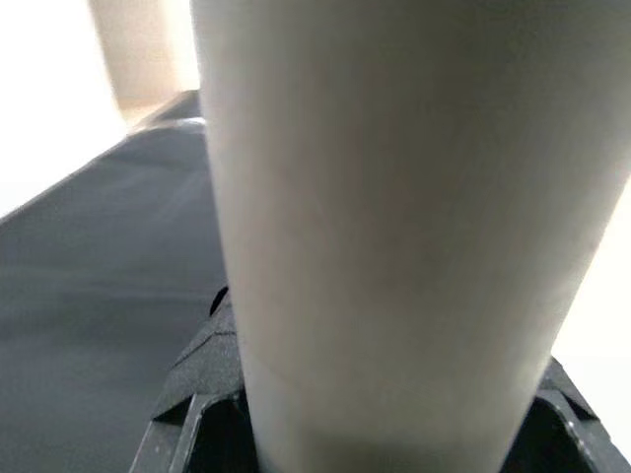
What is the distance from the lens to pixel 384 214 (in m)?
0.04

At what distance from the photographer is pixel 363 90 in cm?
3.8

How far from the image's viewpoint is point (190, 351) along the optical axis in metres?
0.07

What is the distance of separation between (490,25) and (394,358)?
3.9 cm

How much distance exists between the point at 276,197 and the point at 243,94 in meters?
0.01

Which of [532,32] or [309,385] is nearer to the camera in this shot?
[532,32]

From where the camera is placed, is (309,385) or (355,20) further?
(309,385)

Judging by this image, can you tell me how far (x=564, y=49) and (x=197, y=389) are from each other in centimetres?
6.2

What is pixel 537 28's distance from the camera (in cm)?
3.5

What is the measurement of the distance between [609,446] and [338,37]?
68 mm

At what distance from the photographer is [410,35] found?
0.04 meters

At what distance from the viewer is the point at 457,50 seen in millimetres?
36

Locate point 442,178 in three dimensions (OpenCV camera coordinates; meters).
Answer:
(0.013, -0.005, 0.041)

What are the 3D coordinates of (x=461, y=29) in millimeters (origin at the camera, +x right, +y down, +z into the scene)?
(13, -18, 35)

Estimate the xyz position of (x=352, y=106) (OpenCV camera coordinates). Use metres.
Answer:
(0.004, -0.012, 0.039)

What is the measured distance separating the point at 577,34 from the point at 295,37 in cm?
2.5

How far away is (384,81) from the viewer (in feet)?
0.12

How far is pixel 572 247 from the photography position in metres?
0.05

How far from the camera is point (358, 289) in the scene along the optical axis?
0.05 m
